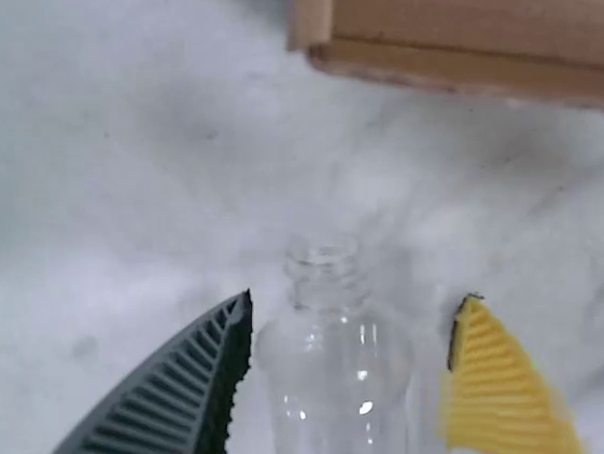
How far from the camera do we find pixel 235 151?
4.98 inches

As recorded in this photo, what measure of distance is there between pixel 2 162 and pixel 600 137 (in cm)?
15.5

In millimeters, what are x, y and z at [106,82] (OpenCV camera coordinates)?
(-48, -36, 120)

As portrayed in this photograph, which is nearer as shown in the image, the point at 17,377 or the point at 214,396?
the point at 214,396

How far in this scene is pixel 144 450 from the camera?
82mm

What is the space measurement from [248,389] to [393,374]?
1.72 inches

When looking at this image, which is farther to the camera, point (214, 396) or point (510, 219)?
point (510, 219)

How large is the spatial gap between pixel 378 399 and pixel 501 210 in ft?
0.21

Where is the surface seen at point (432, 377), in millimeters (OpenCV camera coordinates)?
(39, 46, 147)

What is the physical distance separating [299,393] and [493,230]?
0.238 ft

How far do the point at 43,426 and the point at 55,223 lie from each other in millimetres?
72

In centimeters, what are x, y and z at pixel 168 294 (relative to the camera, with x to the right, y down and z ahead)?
(-3.9, 2.0, 14.1)

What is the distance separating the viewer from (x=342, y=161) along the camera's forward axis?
0.13 m

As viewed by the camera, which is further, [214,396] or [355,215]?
[355,215]

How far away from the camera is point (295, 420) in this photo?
14.8 cm

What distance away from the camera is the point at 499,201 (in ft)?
0.43

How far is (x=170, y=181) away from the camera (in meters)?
0.13

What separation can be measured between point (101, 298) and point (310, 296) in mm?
61

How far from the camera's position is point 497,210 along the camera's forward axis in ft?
0.44

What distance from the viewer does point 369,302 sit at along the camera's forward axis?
0.467ft

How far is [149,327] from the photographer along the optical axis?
145 millimetres
